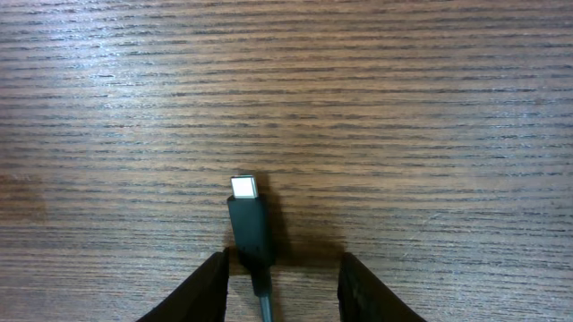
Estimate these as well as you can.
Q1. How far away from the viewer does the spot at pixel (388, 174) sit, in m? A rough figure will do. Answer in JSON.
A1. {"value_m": 0.09}

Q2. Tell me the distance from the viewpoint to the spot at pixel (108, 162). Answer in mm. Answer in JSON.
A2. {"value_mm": 90}

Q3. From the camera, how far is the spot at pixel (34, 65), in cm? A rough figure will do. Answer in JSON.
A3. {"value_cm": 8}

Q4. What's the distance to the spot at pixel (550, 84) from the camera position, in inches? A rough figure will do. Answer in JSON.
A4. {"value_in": 3}

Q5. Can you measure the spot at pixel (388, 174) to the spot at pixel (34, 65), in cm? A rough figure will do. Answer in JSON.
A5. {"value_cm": 11}

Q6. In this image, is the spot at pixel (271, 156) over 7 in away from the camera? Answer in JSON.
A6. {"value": false}

